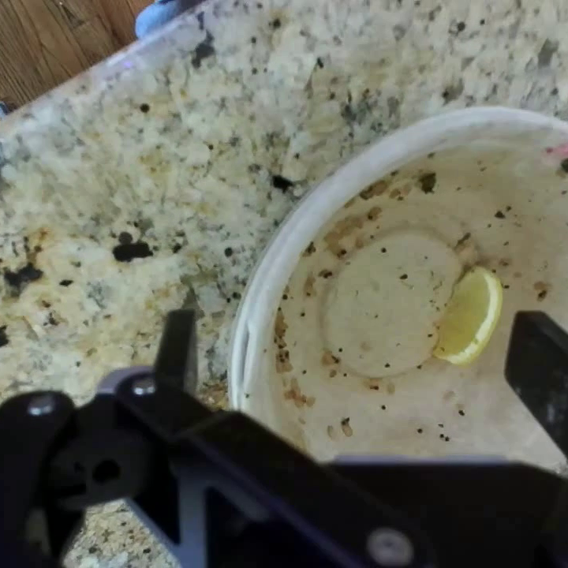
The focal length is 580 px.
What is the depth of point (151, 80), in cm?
24.4
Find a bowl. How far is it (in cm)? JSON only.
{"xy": [491, 190], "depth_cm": 28.3}
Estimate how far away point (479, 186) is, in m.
0.282
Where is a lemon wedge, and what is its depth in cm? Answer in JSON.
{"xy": [466, 326], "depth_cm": 31.3}
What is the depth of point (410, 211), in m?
0.292
